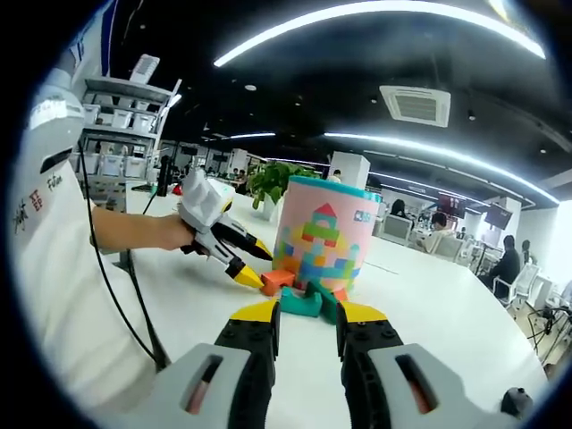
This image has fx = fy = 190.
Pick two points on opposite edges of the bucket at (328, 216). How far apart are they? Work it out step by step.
True span: about 17.9 cm
Edge pixels: (278, 225), (368, 248)
Apparent span = sqrt((368 - 278)^2 + (248 - 225)^2) = 93 px
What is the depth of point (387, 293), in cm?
37.0
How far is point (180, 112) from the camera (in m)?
3.987
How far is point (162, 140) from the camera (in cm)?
399.3
